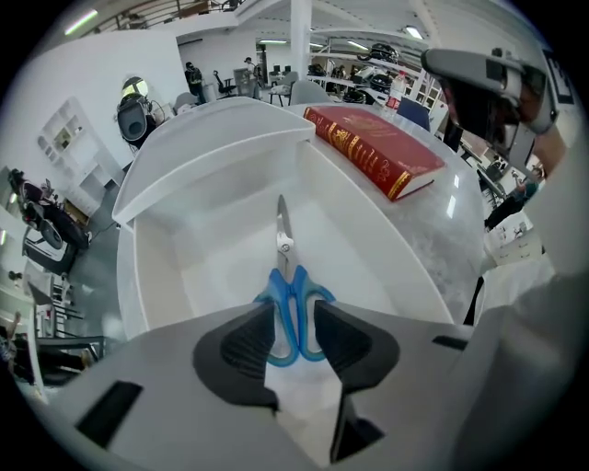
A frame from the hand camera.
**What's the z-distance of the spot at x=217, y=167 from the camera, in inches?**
3.6 in

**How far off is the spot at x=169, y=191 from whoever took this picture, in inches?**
3.2 in

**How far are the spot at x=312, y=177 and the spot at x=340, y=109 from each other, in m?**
0.292 m

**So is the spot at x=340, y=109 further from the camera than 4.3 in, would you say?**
Yes

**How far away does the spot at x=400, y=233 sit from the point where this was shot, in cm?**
15.5 cm

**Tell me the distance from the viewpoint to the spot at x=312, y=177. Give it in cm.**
13.4 cm

